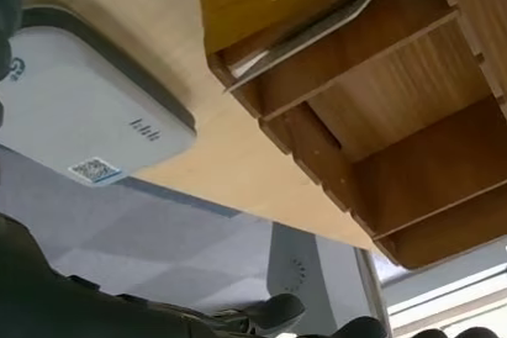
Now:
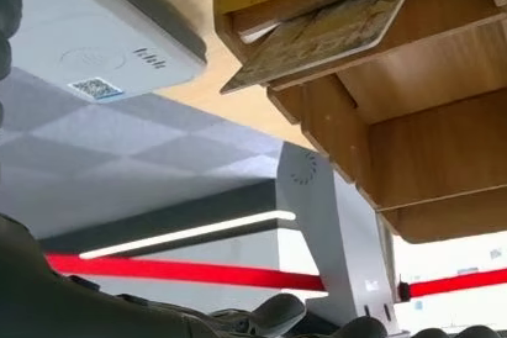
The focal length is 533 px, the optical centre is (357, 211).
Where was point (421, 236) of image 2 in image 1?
[420, 261]
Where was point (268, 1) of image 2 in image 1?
[253, 34]
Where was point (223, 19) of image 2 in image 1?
[214, 57]
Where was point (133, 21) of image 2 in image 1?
[129, 91]
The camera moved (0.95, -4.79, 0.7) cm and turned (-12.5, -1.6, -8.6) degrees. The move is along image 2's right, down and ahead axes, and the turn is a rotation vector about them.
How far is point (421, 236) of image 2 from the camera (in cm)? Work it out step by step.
In image 1: (420, 261)
Lens distortion: small
Without the rotation = (420, 261) rotated by (12.5, 1.6, 8.6) degrees = (436, 155)
Shift in y = 155 - 236 = -81 px
Pixels from centre = 155 - 211 = -56 px
Depth = (focal length · move down - pixels from centre · move ahead) / shift = (533 · (-4.79) - (-56) · 0.7) / (-81) = (-2553.07 - (-39.2)) / (-81) = -2513.87 / (-81) = 31.0 cm
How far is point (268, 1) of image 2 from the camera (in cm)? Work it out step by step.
In image 1: (253, 34)
Lens distortion: small
Without the rotation = (253, 34) rotated by (12.5, 1.6, 8.6) degrees = (298, -121)
Shift in y = -121 - 1 = -122 px
Pixels from centre = -121 - 211 = -332 px
Depth = (focal length · move down - pixels from centre · move ahead) / shift = (533 · (-4.79) - (-332) · 0.7) / (-122) = (-2553.07 - (-232.4)) / (-122) = -2320.67 / (-122) = 19.0 cm
